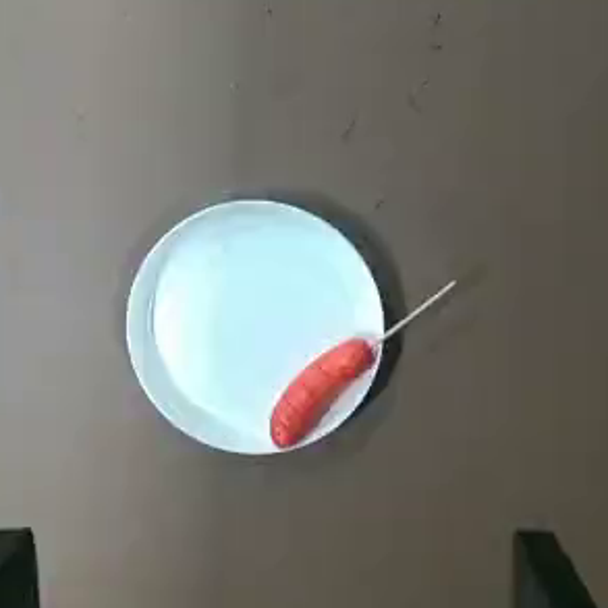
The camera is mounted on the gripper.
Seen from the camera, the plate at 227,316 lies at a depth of 23.1 in.
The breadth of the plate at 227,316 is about 7.3 in.
